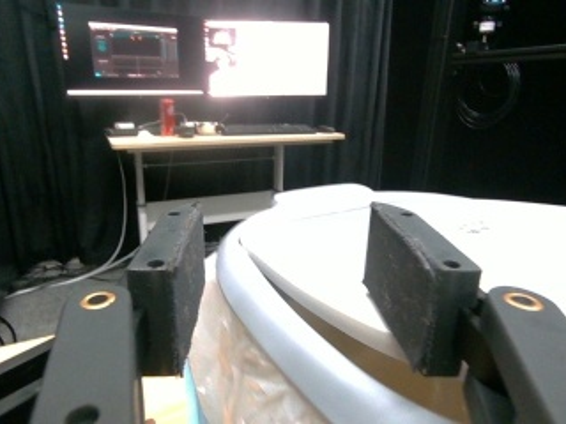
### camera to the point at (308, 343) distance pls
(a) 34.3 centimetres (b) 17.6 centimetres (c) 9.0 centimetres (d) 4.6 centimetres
c

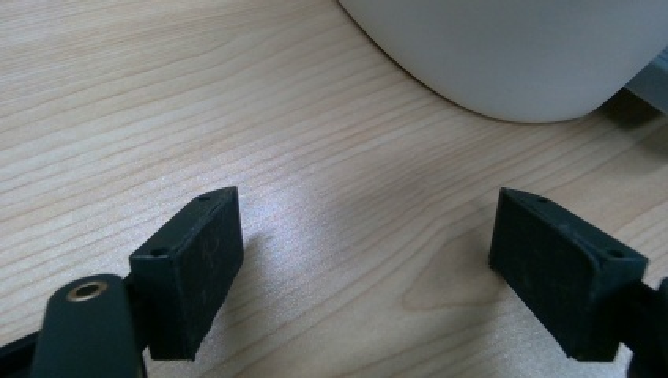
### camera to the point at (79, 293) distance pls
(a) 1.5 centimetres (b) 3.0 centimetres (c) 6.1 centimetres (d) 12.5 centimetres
c

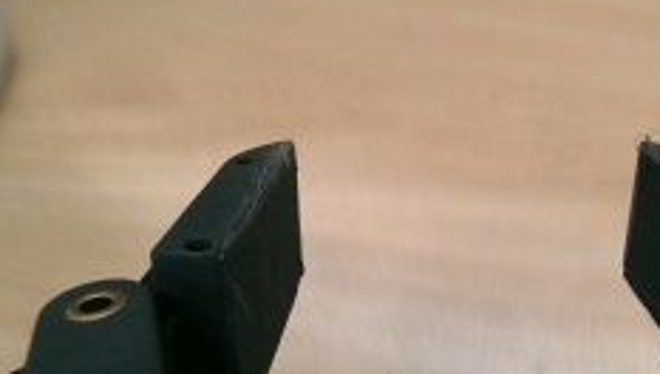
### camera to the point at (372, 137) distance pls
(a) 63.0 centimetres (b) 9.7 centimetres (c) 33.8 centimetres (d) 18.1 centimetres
d

